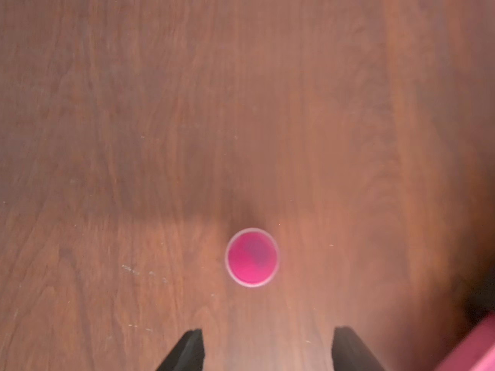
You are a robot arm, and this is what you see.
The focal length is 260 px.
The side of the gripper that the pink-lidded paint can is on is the left.
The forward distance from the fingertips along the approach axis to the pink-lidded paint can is 5.8 cm.
